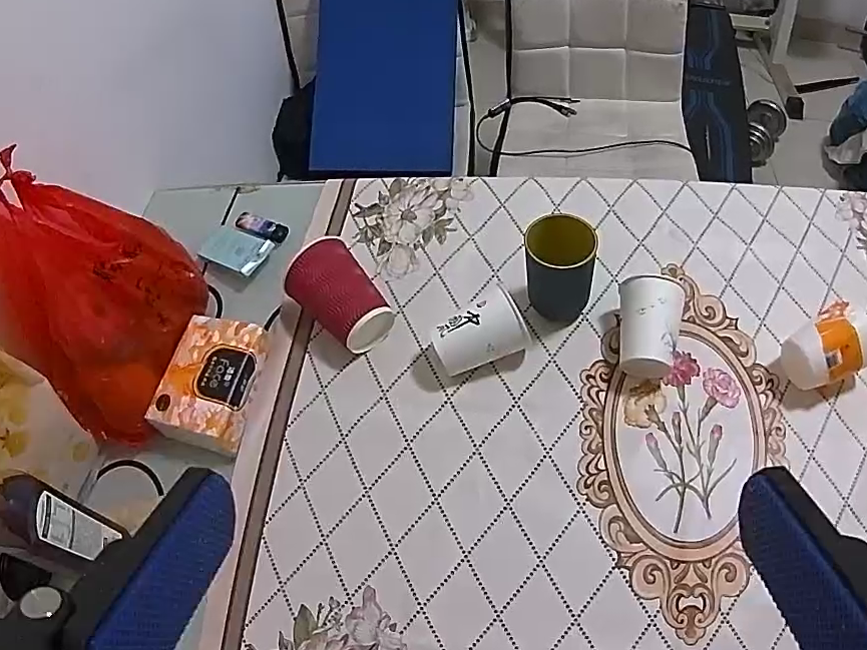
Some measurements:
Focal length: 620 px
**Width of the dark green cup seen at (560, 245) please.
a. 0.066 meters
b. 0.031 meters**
a

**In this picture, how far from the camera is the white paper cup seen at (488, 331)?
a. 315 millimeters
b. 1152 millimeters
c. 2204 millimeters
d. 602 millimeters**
d

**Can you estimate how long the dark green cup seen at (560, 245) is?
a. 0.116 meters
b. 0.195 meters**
a

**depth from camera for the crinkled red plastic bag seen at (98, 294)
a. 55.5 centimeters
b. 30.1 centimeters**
a

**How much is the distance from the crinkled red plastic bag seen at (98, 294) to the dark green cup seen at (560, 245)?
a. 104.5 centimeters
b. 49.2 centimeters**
b

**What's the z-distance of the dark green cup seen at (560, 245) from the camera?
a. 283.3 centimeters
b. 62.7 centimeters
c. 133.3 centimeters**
b

